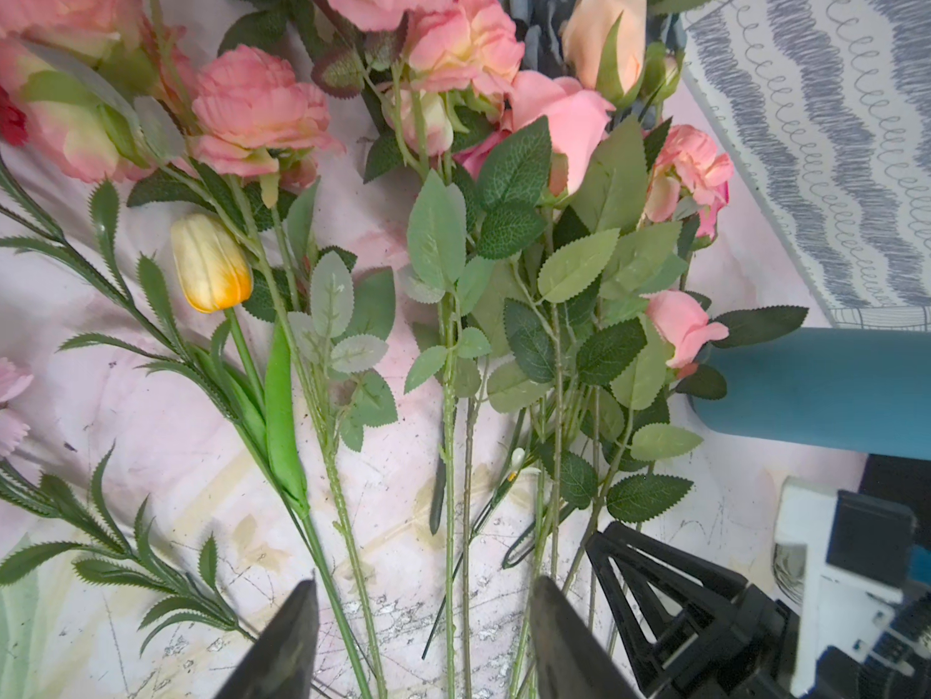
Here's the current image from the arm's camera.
**How far from the camera would you say the blue vase at (910, 394) is (centimeters)?**
About 27.7 centimetres

**Is the yellow tulip at (210, 261) at a distance of less than 8 centimetres from the tips of the gripper fingers? Return a boolean.**
False

**Which side of the fingers is the blue vase at (910, 394) on, and how far over (centimeters)?**
32.1 centimetres to the right

